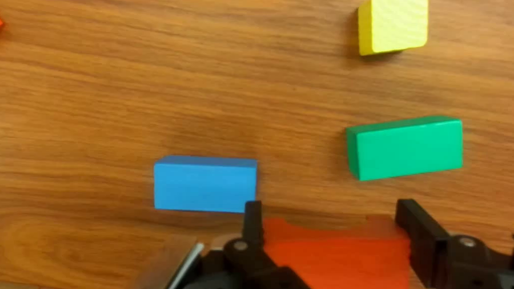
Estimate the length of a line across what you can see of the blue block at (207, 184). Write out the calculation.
Real span ≈ 6.0 cm
Opposite edges: (153, 182), (256, 186)
Span in the image = √((256 − 153)² + (186 − 182)²) = 103 px
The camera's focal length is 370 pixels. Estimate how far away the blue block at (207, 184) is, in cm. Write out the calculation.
Depth = focal length × real span / span in the image = 370 × 6.0 / 103 = 21.6 cm
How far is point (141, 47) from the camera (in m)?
0.23
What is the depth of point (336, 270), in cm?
15.0
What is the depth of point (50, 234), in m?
0.26
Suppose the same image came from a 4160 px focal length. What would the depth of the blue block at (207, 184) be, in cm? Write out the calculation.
Depth = focal length × real span / span in the image = 4160 × 6.0 / 103 = 242.3 cm
